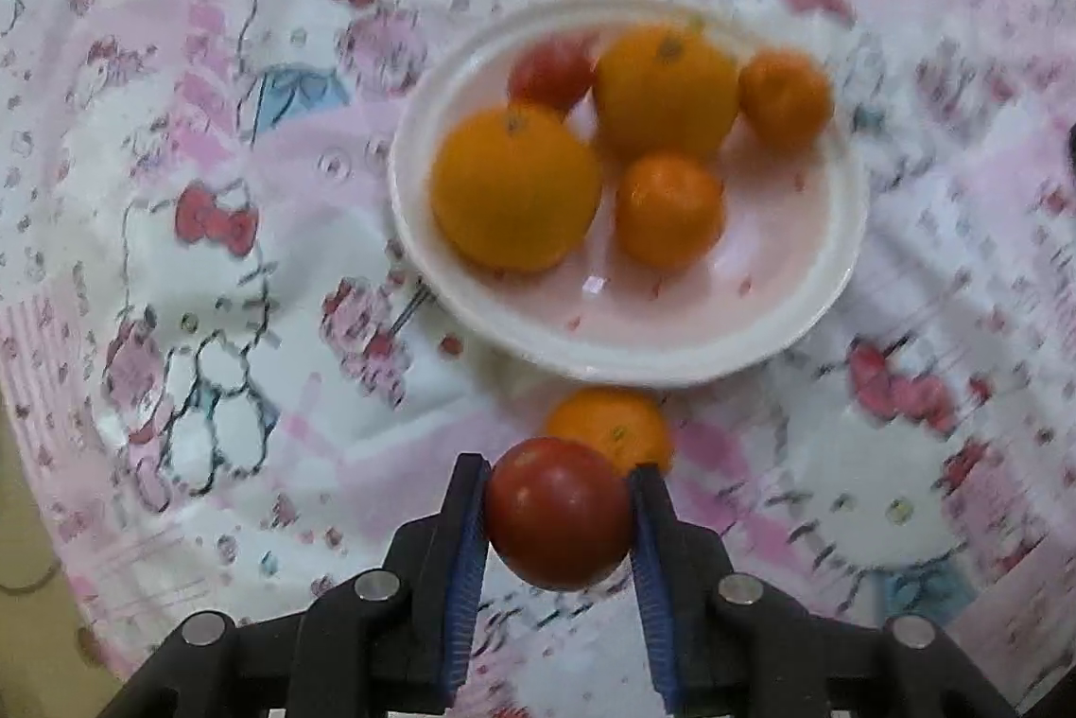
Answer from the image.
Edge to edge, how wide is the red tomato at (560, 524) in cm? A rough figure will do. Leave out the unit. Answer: 3
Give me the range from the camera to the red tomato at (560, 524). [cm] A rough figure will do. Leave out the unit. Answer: 10
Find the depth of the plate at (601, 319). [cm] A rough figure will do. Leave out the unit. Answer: 22
